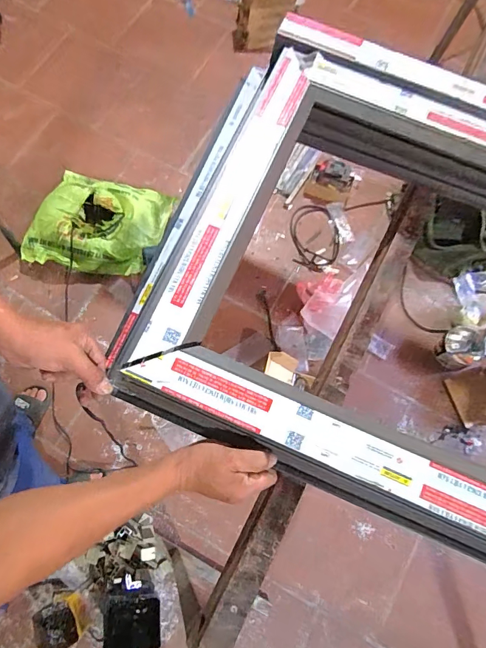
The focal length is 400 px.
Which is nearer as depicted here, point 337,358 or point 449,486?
point 449,486

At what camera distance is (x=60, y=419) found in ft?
3.992

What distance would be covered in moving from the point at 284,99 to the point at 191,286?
0.312m

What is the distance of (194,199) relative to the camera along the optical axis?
606mm

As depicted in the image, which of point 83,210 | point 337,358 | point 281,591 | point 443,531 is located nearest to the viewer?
point 443,531

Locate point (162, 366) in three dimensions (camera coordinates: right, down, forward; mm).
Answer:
(-95, 54, 441)

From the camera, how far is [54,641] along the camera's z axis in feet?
2.841

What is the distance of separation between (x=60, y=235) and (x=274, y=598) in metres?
1.424

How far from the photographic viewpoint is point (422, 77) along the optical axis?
2.312ft

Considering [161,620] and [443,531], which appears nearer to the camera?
[443,531]

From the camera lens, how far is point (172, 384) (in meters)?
0.435

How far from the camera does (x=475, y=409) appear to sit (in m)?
1.534

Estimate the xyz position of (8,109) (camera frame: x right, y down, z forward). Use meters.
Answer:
(-1.009, -0.860, 1.754)

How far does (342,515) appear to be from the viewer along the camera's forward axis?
1.305 m

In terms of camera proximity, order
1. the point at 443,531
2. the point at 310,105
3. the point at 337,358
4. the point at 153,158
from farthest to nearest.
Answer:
the point at 153,158, the point at 310,105, the point at 337,358, the point at 443,531

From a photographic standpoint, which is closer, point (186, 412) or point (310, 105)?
point (186, 412)

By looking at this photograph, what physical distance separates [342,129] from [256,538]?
1.969 ft

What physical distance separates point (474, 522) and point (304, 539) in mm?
982

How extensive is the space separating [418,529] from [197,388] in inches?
11.95

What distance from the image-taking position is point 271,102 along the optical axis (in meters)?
0.639

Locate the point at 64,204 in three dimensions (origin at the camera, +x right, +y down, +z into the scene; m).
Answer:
(-0.660, -0.404, 1.465)

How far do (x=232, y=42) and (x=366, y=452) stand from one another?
2.073 metres

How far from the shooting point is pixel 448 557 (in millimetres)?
1278
